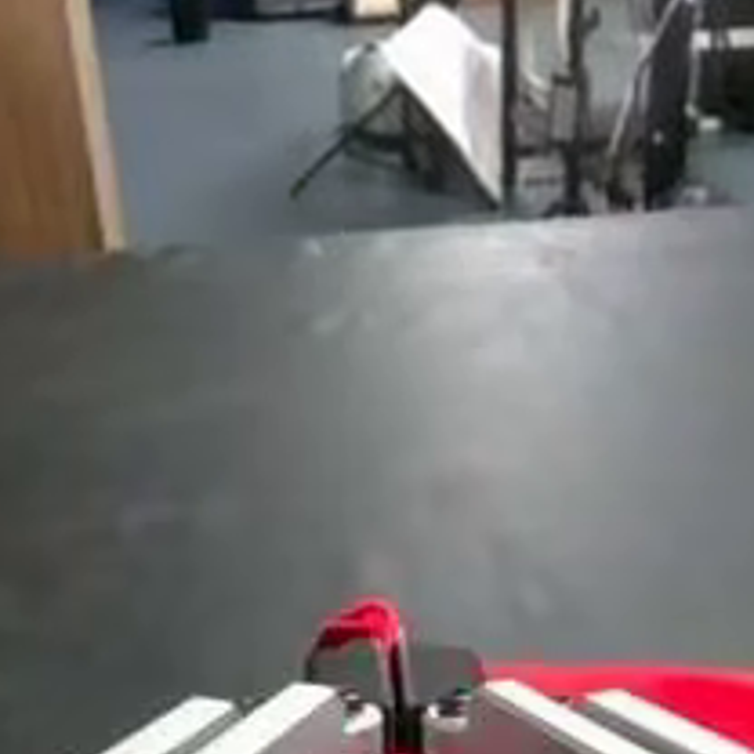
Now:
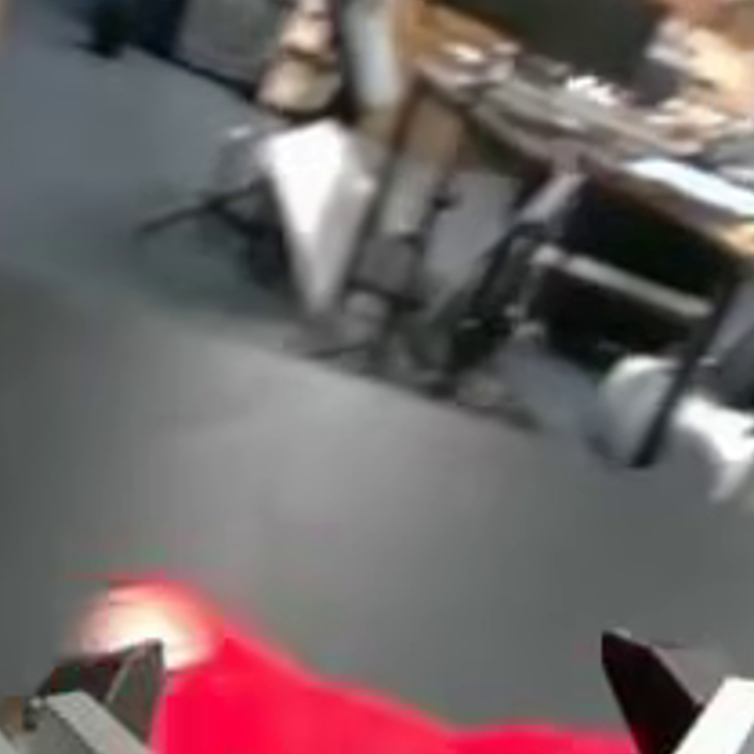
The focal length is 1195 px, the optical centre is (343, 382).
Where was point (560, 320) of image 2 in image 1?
[736, 103]
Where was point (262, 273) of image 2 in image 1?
[427, 178]
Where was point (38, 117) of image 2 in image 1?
[160, 123]
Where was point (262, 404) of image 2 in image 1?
[548, 279]
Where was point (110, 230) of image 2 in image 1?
[270, 198]
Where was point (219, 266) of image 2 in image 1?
[383, 189]
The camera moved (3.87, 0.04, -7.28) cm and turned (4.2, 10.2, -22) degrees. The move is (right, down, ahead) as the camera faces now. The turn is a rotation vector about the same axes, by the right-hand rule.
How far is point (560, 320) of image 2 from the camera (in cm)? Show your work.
In image 1: (736, 103)
Lens distortion: small
With the camera's turn undone = (736, 103) rotated by (-4.2, -10.2, 22) degrees = (567, 321)
Parallax in x = 567 - 560 = 7 px, too small to triangulate
Depth by eye ≈ 407.7 cm
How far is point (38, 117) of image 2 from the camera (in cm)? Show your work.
In image 1: (160, 123)
Lens distortion: small
With the camera's turn undone = (160, 123) rotated by (-4.2, -10.2, 22) degrees = (42, 113)
Parallax in x = 42 - 38 = 4 px, too small to triangulate
Depth by eye ≈ 412.8 cm
